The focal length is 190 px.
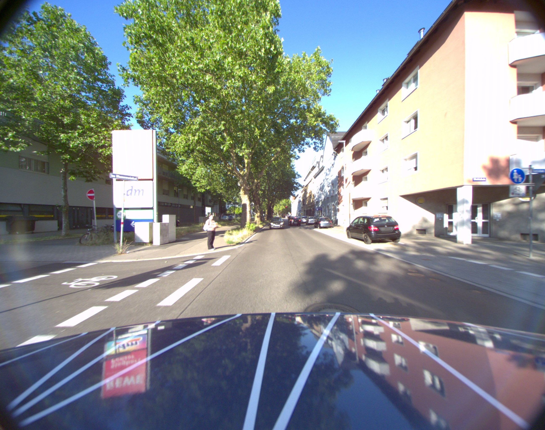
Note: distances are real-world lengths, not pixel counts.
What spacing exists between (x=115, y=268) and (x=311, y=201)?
5251cm

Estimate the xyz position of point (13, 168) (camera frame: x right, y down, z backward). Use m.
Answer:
(-20.26, -3.83, -14.91)

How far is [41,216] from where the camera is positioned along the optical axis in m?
16.7

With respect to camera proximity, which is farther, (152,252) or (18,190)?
(18,190)

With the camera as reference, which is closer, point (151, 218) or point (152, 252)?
point (152, 252)

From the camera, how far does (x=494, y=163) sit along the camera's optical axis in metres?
9.28

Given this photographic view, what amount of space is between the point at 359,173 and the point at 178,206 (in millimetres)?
34632

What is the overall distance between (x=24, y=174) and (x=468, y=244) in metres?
30.8

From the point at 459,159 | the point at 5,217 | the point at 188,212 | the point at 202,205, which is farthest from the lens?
the point at 202,205

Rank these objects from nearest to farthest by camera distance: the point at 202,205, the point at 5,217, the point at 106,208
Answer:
the point at 5,217, the point at 106,208, the point at 202,205

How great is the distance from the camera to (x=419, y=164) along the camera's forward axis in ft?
40.6

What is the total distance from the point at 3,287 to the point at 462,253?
1524cm

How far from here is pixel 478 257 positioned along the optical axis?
306 inches

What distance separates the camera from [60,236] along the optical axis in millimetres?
13509

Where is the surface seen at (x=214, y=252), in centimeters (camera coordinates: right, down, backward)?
(-274, 166, -891)

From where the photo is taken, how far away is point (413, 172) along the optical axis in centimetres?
1337

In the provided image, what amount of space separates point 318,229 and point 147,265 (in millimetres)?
19576

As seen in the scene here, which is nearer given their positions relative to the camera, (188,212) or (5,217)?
(5,217)

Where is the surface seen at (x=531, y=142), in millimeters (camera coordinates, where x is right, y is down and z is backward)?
(13468, -3904, -9996)

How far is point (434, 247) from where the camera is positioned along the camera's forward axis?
9.60 m

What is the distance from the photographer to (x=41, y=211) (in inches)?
657

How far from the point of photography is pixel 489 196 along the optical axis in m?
11.2

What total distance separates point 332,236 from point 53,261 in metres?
15.6
